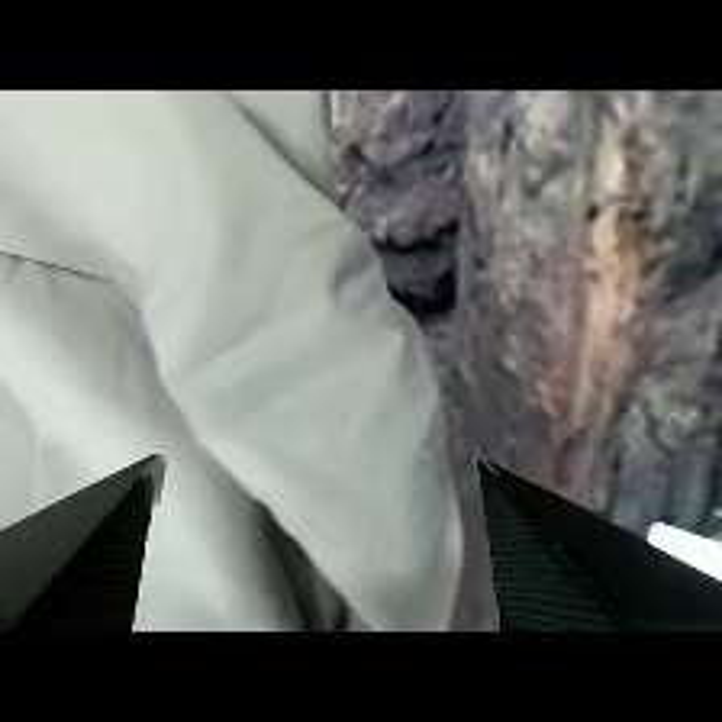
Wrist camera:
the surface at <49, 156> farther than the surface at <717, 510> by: 2.7 inches
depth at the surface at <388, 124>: 8.3 inches
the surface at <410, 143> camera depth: 8.2 inches
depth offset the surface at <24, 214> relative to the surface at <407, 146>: 2.5 inches
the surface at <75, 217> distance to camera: 10.2 inches
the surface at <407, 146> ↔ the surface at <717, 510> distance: 4.9 inches
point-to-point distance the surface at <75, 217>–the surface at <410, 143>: 4.8 inches
